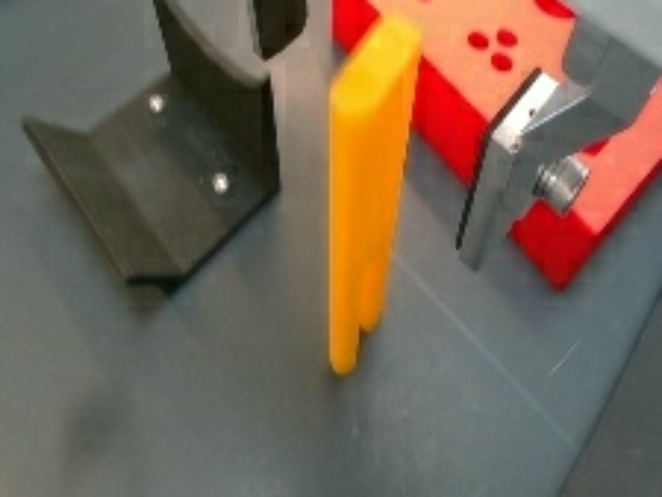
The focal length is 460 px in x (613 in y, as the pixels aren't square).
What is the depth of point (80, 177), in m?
0.272
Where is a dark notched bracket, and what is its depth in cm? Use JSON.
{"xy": [180, 166], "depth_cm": 30.5}
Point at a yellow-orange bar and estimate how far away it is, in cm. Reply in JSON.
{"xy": [372, 98], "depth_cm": 13.6}
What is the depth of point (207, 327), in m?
0.263
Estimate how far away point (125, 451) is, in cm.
23.2
